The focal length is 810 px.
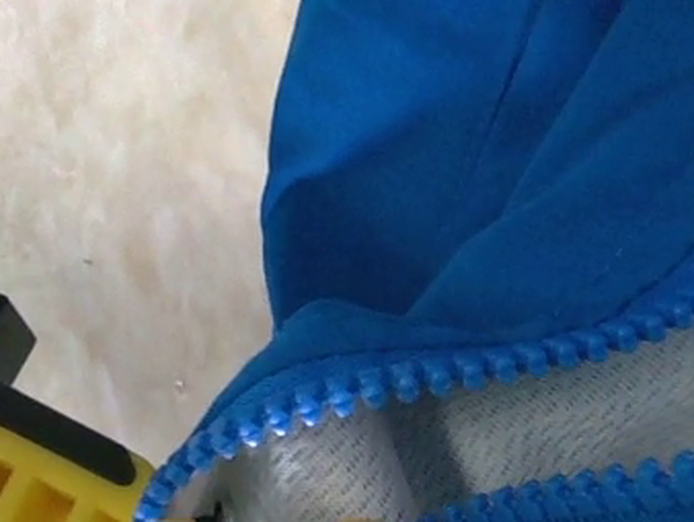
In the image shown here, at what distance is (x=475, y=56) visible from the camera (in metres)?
0.151

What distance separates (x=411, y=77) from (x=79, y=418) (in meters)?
0.184

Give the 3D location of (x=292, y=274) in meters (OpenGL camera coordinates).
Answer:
(-0.011, -0.003, -0.166)

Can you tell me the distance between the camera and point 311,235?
0.539 ft

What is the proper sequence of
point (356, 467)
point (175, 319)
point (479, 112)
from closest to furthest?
1. point (356, 467)
2. point (479, 112)
3. point (175, 319)

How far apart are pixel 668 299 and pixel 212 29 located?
177mm

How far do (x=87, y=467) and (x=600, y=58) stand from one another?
101 millimetres

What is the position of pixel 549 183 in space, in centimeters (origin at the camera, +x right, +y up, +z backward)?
(2.9, 1.1, -12.1)

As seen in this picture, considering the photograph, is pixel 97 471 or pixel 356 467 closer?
pixel 356 467

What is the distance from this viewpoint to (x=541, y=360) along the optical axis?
9.0 centimetres

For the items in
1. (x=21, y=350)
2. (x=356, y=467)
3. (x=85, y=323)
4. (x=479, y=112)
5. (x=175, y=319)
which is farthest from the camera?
(x=85, y=323)

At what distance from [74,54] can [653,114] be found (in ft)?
0.767

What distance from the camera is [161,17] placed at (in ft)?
0.836

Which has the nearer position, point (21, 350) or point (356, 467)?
point (356, 467)

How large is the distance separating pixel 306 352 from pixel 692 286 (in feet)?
0.143

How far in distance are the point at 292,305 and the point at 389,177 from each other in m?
0.032

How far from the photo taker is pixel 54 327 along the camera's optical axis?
0.954ft

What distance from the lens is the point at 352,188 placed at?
16.1 centimetres

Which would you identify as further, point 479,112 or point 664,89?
point 479,112

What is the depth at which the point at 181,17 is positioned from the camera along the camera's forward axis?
0.247 m

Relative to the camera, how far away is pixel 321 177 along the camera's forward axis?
0.162 meters

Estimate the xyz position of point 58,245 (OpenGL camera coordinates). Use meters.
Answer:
(-0.107, 0.006, -0.291)

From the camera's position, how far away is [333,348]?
94 millimetres
